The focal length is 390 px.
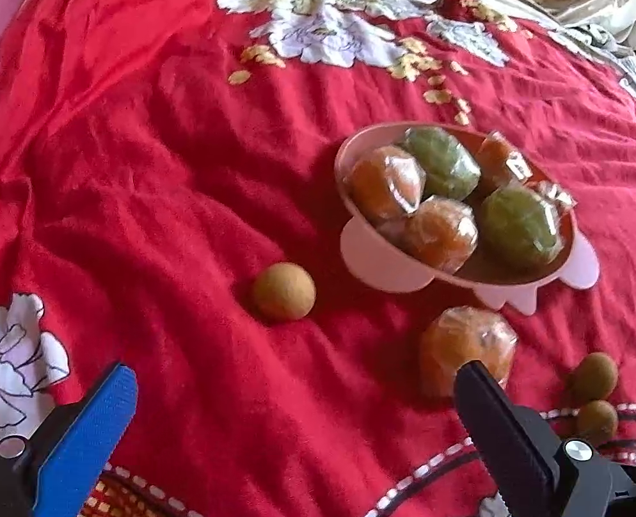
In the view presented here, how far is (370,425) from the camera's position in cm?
15.1

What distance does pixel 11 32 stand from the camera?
189 mm

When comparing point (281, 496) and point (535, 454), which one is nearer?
point (535, 454)

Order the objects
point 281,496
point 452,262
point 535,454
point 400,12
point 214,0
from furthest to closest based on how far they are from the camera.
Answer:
point 400,12, point 214,0, point 452,262, point 281,496, point 535,454

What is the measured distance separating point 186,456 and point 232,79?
25.5cm

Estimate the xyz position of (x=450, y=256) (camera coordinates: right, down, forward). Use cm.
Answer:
(6.4, -0.1, 18.3)

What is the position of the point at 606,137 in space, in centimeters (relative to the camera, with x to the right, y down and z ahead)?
(29.6, -12.2, 30.9)

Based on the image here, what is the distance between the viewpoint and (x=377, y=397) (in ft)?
0.518

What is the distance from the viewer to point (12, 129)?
20.5 cm

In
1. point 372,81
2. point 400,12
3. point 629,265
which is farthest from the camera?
point 400,12

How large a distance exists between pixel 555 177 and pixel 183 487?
308mm

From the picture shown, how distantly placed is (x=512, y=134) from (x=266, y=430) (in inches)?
11.17

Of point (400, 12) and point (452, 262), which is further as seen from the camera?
point (400, 12)

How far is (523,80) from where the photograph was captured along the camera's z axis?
333 millimetres

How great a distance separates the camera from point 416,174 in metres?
0.197

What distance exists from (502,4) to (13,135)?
899 millimetres

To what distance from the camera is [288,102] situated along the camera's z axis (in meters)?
0.249

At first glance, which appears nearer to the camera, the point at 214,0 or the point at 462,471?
the point at 462,471

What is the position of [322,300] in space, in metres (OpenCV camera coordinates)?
(0.002, 0.019, 0.181)

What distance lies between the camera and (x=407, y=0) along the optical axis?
516 mm

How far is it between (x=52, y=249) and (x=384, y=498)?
0.647ft

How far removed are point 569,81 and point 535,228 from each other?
1.164ft

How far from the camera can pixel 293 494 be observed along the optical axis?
0.410 ft
